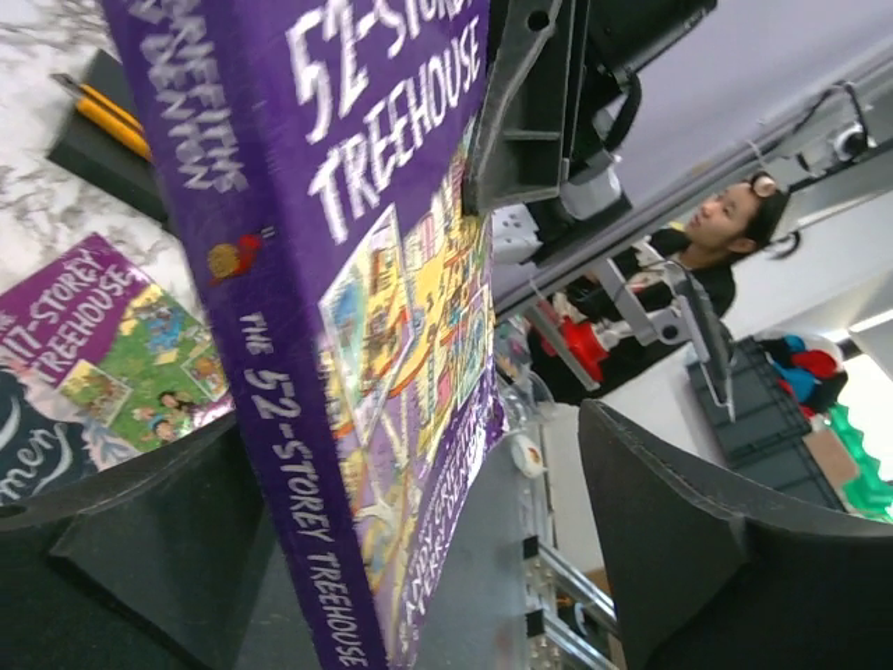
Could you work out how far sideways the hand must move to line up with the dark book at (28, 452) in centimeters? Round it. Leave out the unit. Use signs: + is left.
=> +23
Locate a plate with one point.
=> Not visible.
